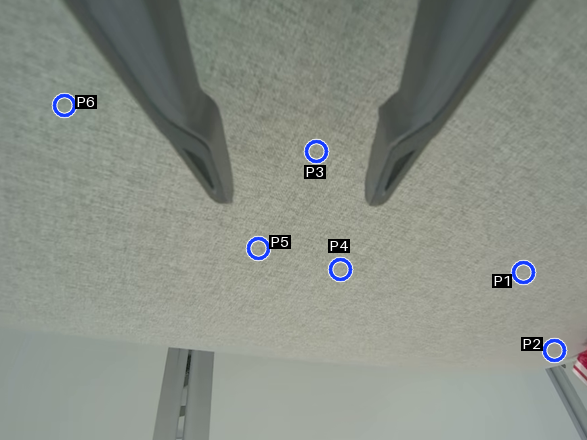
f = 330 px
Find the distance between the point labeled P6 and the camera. 10.8 cm
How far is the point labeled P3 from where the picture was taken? 12.7 cm
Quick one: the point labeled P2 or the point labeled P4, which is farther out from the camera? The point labeled P2
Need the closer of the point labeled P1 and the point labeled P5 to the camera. The point labeled P5
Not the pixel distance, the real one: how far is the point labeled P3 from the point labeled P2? 40.7 cm
